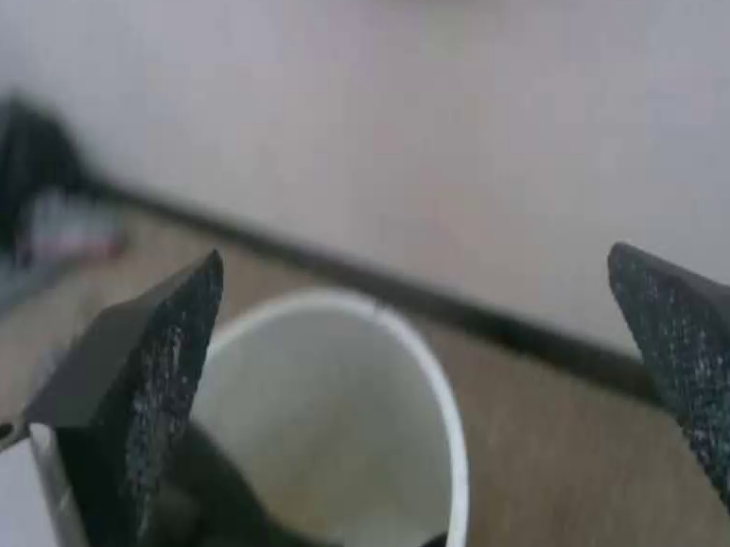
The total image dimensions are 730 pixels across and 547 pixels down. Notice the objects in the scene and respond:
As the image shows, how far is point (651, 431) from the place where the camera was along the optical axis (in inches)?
21.22

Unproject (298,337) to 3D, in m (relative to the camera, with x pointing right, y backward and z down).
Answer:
(-0.062, -0.433, 0.045)

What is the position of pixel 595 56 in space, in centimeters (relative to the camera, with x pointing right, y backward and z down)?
(20.3, -39.1, -14.3)

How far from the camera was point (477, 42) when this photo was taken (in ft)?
1.445

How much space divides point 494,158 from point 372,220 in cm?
22.0

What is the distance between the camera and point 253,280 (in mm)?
867

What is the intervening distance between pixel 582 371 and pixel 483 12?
1.235ft

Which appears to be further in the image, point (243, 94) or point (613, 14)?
point (243, 94)

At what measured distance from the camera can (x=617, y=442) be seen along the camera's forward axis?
1.778ft

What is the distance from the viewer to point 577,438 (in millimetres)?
557

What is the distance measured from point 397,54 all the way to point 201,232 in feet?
1.980

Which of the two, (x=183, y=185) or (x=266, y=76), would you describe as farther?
(x=183, y=185)

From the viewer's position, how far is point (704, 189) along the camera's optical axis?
0.407 m

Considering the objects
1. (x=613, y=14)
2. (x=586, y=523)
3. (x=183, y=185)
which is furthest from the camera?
(x=183, y=185)

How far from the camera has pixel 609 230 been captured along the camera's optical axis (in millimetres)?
483

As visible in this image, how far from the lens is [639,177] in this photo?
1.424ft

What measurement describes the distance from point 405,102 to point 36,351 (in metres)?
0.799

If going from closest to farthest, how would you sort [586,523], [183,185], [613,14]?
[613,14], [586,523], [183,185]

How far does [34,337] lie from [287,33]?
72.0 cm

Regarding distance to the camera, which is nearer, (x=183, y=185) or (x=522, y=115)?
(x=522, y=115)

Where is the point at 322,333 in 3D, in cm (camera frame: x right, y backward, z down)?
(-3.8, -43.0, 4.1)

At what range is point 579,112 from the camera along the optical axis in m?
0.428
